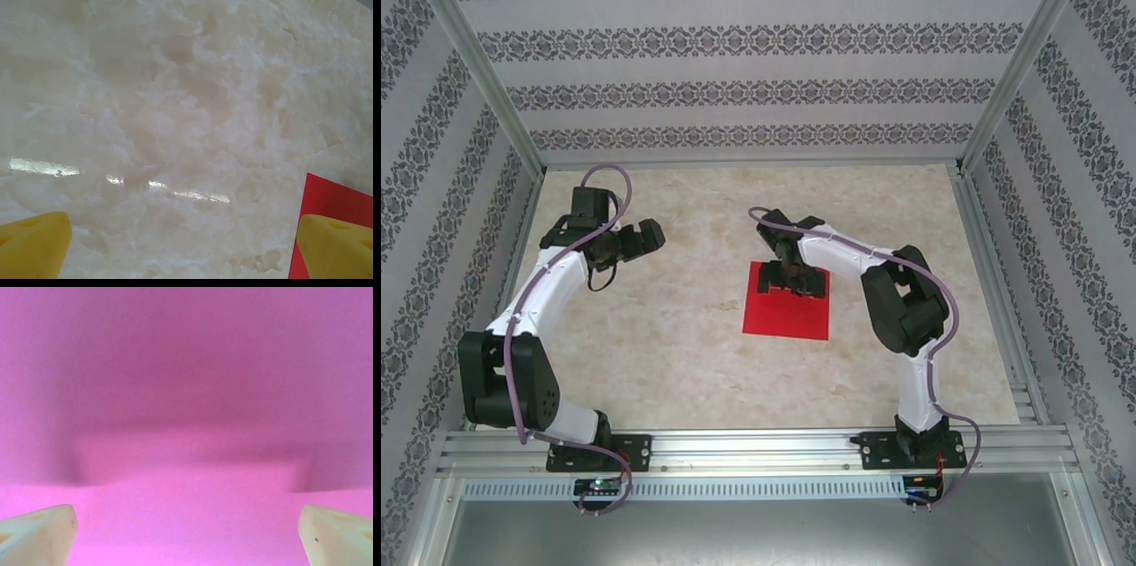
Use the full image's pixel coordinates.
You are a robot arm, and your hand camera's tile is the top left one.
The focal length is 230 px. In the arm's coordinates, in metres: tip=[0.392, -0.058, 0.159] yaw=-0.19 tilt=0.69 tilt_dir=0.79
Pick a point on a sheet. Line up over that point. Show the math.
Sheet: pixel (338, 194)
Where the gripper would land: (122, 189)
Gap right in the picture ~ 0.308 m
Gap up in the picture ~ -0.020 m
Picture right, in the arm's axes = (cos(yaw), sin(yaw)) = (cos(-0.19), sin(-0.19)) = (0.982, -0.189)
Picture up, in the arm's axes = (-sin(yaw), cos(yaw)) = (0.189, 0.982)
Move = gap right * picture right + gap up * picture up = 0.308 * (0.982, -0.189) + (-0.020) * (0.189, 0.982) = (0.299, -0.078) m
New position = tip + move = (0.392, -0.058) + (0.299, -0.078) = (0.691, -0.136) m
Length of the move = sqrt(0.299**2 + (-0.078)**2) = 0.309 m
Lined up to begin with (within 0.02 m)? 0.309 >= 0.02, so no
